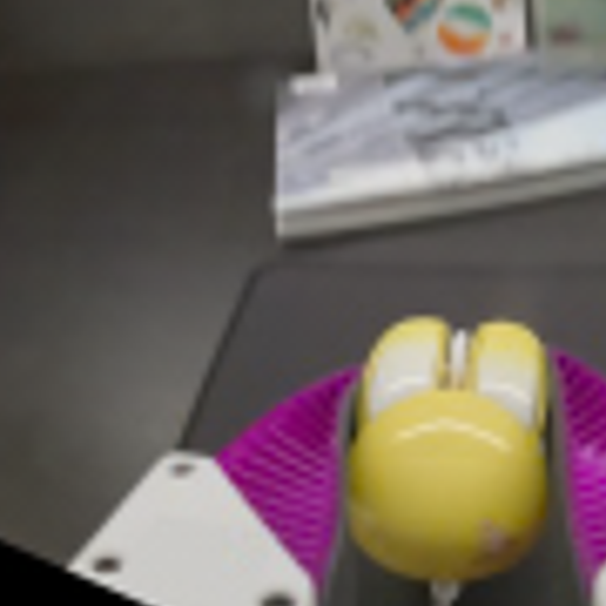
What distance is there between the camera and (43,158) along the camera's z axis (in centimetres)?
52.5

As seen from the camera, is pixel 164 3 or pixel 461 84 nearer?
pixel 461 84

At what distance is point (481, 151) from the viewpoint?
0.40m

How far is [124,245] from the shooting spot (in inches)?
15.83

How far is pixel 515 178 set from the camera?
358mm

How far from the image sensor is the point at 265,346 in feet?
1.03

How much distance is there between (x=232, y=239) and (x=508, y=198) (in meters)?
0.18

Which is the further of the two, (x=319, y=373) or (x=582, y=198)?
(x=582, y=198)

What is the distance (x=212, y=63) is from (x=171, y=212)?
292mm

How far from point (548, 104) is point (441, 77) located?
0.356 ft

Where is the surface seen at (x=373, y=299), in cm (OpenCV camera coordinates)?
(3.8, -0.2, 32.5)

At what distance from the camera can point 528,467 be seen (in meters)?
0.12

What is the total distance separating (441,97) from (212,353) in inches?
11.71

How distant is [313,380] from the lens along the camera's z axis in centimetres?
29.1

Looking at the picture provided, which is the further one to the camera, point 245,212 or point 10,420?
point 245,212

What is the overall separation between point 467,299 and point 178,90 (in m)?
0.42

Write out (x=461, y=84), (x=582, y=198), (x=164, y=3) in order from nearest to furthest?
(x=582, y=198)
(x=461, y=84)
(x=164, y=3)

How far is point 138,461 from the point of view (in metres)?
0.27

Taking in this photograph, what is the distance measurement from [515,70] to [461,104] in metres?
0.09

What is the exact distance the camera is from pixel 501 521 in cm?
11.8

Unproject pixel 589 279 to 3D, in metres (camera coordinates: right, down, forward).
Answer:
(0.156, -0.008, 0.300)

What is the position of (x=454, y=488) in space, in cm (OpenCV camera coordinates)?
(3.0, 4.1, 11.9)

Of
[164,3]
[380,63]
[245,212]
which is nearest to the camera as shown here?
[245,212]
